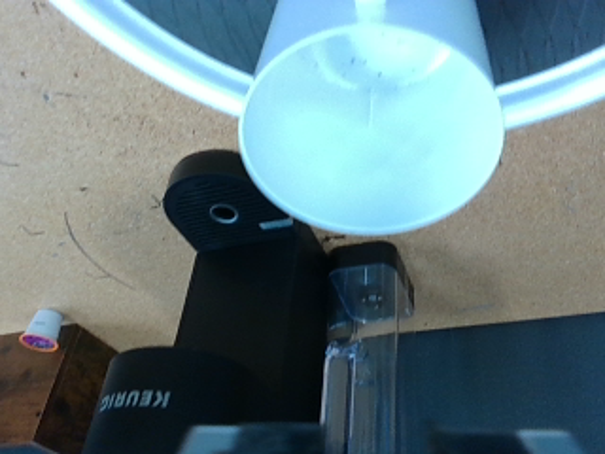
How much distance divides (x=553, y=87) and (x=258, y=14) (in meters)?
0.119

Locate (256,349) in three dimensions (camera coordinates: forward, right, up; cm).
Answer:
(51.6, -5.0, -11.0)

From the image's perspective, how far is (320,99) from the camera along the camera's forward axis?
0.213 metres

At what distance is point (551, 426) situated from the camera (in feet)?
2.172

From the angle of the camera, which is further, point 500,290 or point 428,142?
point 500,290

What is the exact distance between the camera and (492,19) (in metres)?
0.217

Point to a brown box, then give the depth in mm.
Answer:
(76, 394), 823 mm

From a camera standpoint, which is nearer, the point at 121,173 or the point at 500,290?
the point at 121,173

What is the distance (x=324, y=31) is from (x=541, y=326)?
672mm

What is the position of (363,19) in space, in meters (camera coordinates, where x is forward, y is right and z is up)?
(0.137, 0.012, 0.049)

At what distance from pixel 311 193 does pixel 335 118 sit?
0.039 m

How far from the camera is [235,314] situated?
0.548 metres

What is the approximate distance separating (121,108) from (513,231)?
0.398 m

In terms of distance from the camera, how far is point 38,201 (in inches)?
24.50

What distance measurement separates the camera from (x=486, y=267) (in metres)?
0.649

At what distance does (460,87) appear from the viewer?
0.630 ft

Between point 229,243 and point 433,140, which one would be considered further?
point 229,243

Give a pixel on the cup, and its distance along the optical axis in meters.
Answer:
(379,123), 0.216 meters

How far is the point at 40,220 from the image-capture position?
649mm
